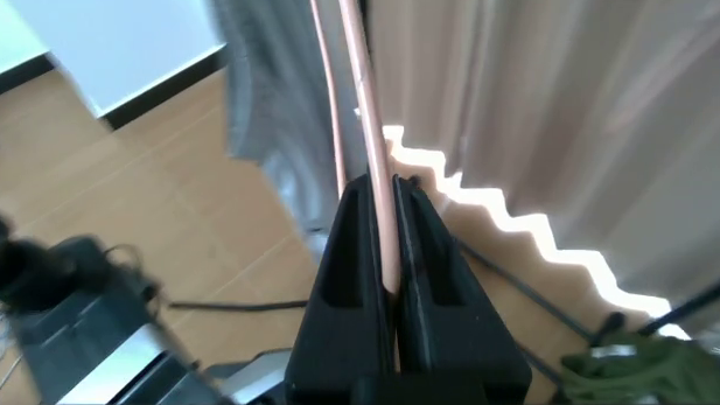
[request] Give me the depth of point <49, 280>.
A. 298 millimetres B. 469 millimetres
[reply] B
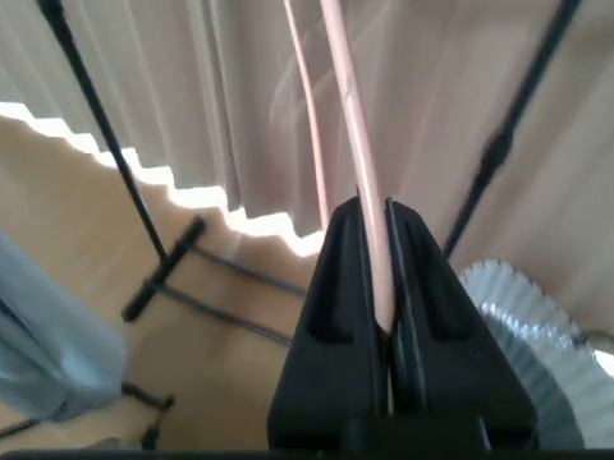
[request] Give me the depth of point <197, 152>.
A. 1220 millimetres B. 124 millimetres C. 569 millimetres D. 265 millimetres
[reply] A
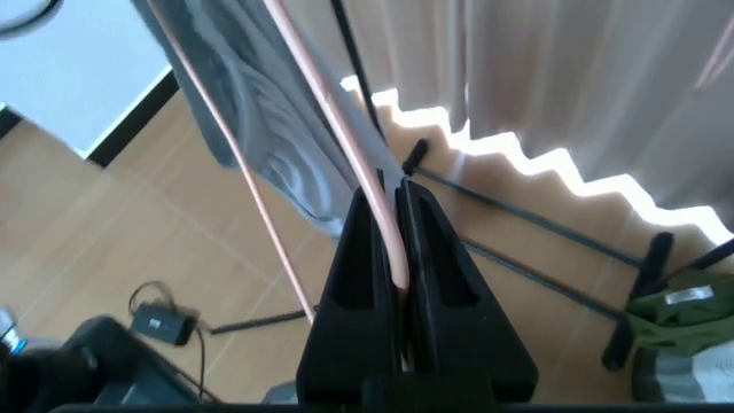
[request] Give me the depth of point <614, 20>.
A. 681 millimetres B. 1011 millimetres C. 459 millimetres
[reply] A
